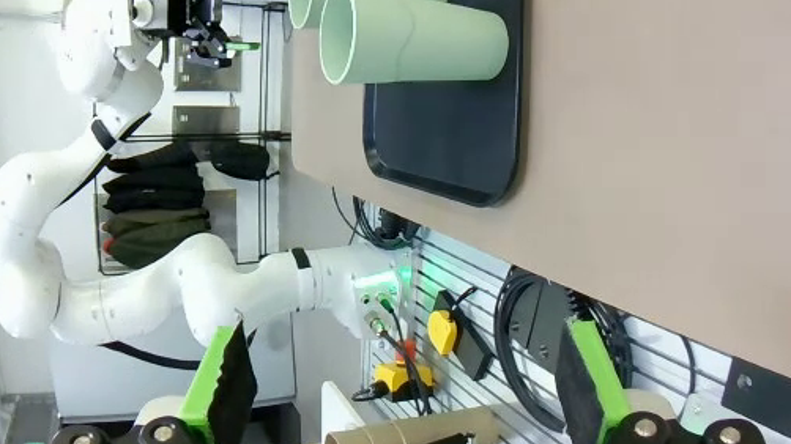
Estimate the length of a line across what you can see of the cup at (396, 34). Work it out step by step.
True size ~ 17.1 cm
Endpoints: (320, 34), (506, 34)
Apparent size = 506 - 320 = 186 px
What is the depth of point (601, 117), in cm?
41.6
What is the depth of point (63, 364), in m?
3.773
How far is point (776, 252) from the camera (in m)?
0.282
